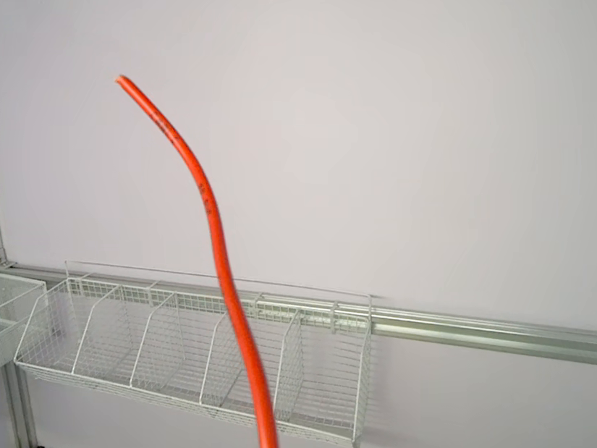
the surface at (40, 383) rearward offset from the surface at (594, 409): 0.33 meters
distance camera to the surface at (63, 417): 1.01 meters
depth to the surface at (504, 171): 0.63 meters
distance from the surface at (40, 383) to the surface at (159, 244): 0.47 meters
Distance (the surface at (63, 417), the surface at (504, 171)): 0.96 meters
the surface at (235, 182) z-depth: 0.75 meters
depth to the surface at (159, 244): 0.82 meters
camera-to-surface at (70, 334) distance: 0.92 meters
